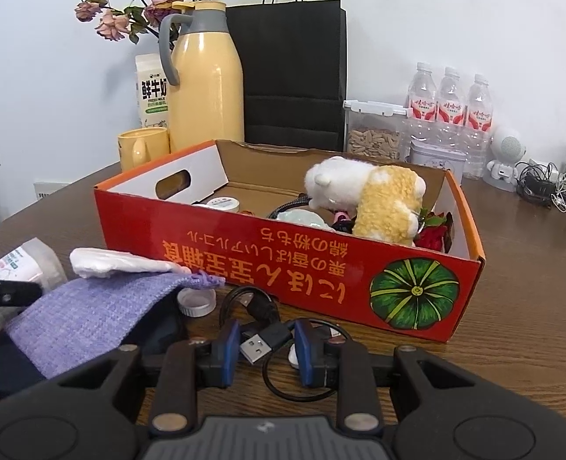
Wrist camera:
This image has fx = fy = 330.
Q1. From where this photo was taken, how far away is pixel [51, 276] in mm? No need to be exact. Just the number.
A1. 207

Q2. What is the distance between the camera and pixel [513, 204] in mm? No need to be exact. Just the number.
A2. 503

Q3. what is distance of pixel [380, 56] to the camera
Answer in mm. No need to be exact. Just the number.
A3. 614

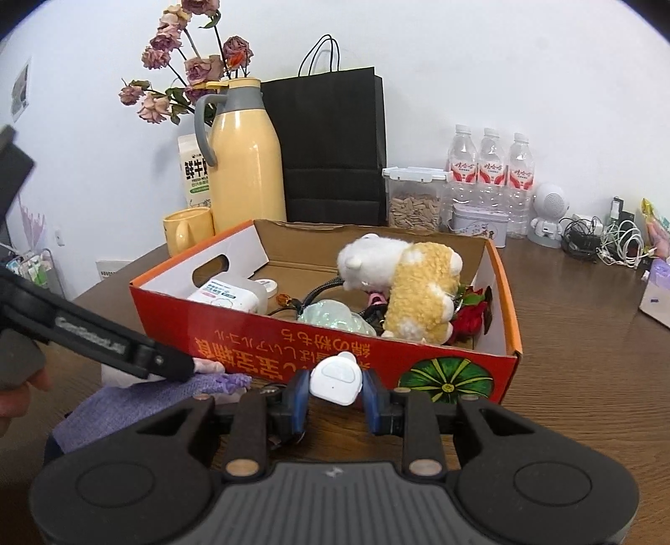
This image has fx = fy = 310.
Q4. From where this photo was taken, how far away is the purple pouch seen at [126, 403] in mm? No need to be exact. Just the number.
A4. 161

Q5. What is the distance between the camera and pixel [95, 264] in mm? No need to be exact. Just the number.
A5. 1111

Q6. what is distance of the red box seen at [335, 348] to the camera
Answer in mm. No need to be exact. Just the number.
A6. 191

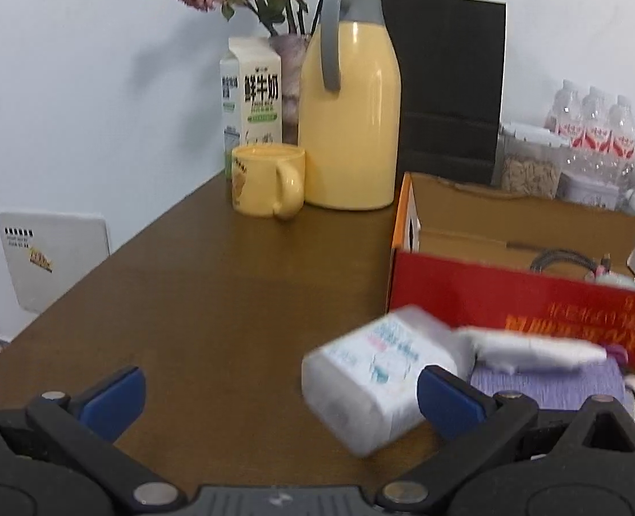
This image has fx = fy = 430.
Q7. From where this photo was taken, how far away is the tissue pack seen at [377, 374] in mm? No need to be exact. Just the number.
A7. 216

Q8. What is the distance between the camera and pixel [501, 242] in mm? No need to be exact. Just the number.
A8. 490

Q9. what is distance of pixel [203, 476] to the camera
Answer in mm. No need to be exact. Just the number.
A9. 196

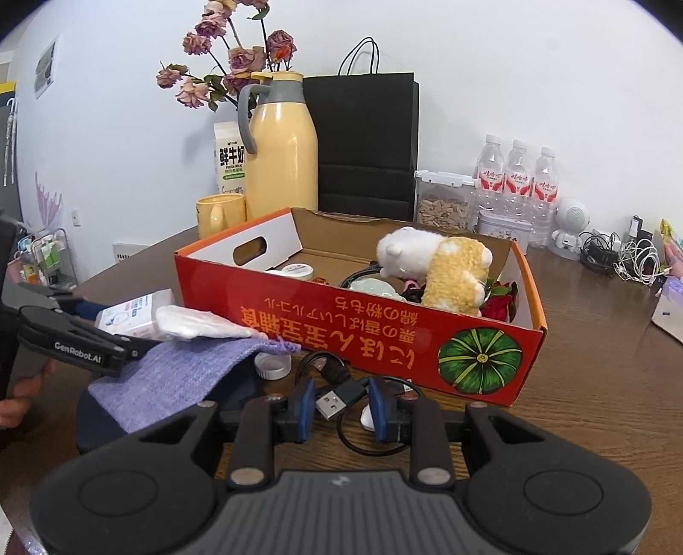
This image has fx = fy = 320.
Q10. From where this photo was taken, how far away is the dark pouch seen at [98, 419] in mm? No need to be exact. Just the number.
A10. 151

Q11. What is the distance between the camera and the red cardboard box seen at [341, 324] in mm? No need to be exact. Just the number.
A11. 235

Q12. what is distance of the purple cloth seen at [184, 376] to the camera
Answer in mm. No need to be exact. Just the number.
A12. 174

